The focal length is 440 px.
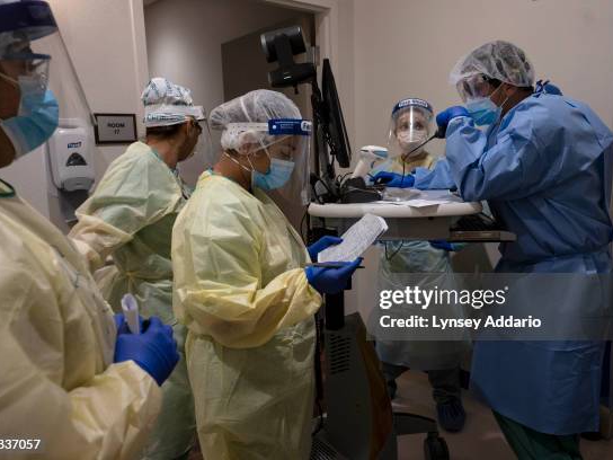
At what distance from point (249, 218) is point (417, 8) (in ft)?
6.47

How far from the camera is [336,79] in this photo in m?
2.74

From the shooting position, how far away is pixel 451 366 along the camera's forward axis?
2.18 m

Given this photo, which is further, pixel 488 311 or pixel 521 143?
pixel 488 311

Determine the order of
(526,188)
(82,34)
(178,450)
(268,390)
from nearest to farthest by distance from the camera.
(268,390) → (526,188) → (178,450) → (82,34)

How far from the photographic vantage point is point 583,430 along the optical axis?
4.33ft

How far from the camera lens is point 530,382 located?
1359 mm

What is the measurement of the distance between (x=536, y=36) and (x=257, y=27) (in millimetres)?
1932

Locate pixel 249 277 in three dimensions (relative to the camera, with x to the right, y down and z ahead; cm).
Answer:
(-13, 11, 99)

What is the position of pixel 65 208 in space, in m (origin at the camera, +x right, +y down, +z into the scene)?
(-1.01, -0.09, 1.84)

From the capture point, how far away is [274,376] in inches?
44.2

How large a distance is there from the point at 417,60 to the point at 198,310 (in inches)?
81.0

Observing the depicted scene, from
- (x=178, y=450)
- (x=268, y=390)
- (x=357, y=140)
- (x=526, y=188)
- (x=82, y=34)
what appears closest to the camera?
(x=268, y=390)

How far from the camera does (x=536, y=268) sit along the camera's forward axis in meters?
1.37

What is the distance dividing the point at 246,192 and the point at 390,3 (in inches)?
77.4

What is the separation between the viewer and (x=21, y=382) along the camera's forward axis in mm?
470

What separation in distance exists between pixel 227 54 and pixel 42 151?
2.00m

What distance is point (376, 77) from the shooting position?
2.71 meters

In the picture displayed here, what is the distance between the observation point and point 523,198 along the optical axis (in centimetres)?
137

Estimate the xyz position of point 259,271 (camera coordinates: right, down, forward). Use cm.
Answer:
(-11, 10, 105)

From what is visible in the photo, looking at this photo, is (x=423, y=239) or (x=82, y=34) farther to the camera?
(x=82, y=34)

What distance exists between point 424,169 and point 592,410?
1.16 m

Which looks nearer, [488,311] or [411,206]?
[411,206]
